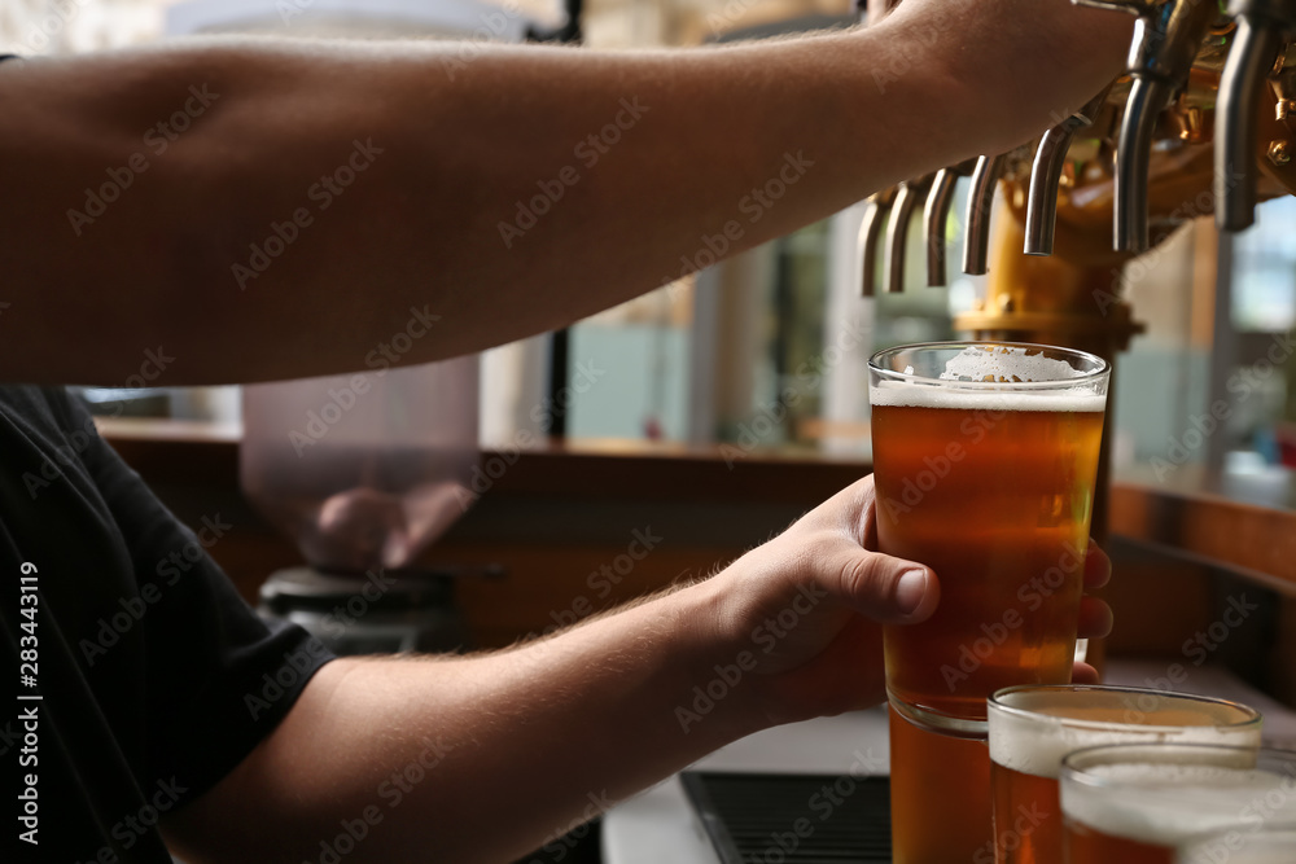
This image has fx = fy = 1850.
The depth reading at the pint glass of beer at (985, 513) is seventy-six centimetres.
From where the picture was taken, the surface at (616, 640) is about one hundred one centimetres away.
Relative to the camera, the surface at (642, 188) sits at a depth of sixty-nine centimetres.
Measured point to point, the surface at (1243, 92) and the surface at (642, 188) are twenty-two centimetres apart.
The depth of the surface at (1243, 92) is sixty centimetres.
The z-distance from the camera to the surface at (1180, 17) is sixty-seven centimetres.
